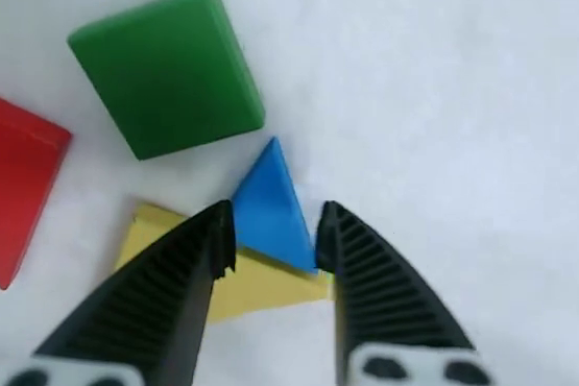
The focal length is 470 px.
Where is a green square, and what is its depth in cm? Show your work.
Location: (163, 63)
Endpoints: (140, 6), (192, 146)
Apparent size = √((192 − 140)² + (146 − 6)²) = 149 px
Actual size ≈ 3.5 cm
Depth = focal length × actual size ÷ apparent size = 470 × 3.5 ÷ 149 = 11.0 cm
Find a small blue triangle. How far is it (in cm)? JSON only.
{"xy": [270, 224], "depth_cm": 13.7}
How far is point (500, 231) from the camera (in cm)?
13.5
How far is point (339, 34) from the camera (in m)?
0.112
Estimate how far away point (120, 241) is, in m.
0.153
